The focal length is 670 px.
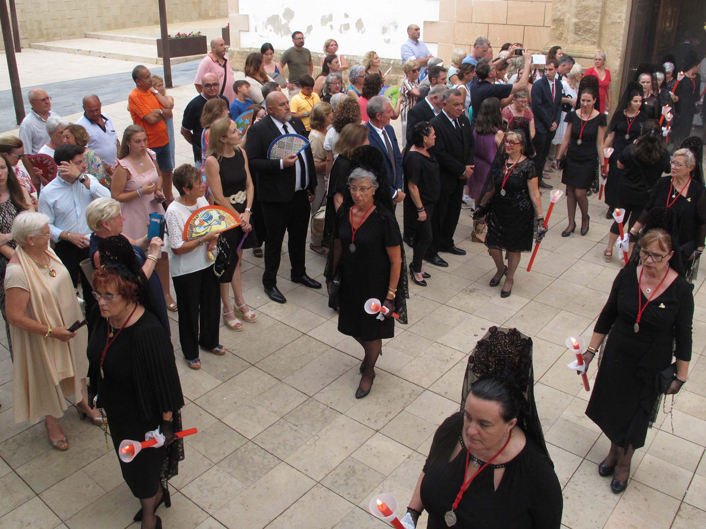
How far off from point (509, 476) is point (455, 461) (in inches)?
9.5

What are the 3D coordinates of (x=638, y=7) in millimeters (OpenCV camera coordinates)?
(4953, -4464, 11706)

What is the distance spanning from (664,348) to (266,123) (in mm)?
4082

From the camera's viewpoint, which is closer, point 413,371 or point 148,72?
point 413,371

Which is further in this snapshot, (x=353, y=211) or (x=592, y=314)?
(x=592, y=314)

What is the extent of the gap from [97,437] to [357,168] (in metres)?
2.78

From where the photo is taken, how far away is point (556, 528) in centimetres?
278

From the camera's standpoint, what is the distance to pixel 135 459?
3.71 m

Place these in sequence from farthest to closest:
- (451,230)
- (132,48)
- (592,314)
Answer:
1. (132,48)
2. (451,230)
3. (592,314)

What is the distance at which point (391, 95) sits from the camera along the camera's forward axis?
9.76 metres

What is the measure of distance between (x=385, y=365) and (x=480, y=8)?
1017 cm

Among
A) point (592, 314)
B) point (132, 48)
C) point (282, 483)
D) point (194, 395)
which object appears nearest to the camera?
point (282, 483)

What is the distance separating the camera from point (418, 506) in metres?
3.02

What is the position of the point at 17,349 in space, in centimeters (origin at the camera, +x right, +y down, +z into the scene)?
(-223, 57, 438)

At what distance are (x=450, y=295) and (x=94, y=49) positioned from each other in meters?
20.6

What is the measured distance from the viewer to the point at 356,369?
5.74 metres

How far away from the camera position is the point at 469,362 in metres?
3.16

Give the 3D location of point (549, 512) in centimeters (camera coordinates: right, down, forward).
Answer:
(80, 101, 273)

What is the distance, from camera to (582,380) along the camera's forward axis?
16.8ft

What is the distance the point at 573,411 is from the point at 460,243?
11.5ft

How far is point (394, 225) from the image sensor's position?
4.93m

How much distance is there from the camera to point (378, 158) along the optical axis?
5119 millimetres

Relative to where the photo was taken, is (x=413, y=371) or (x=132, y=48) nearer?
(x=413, y=371)
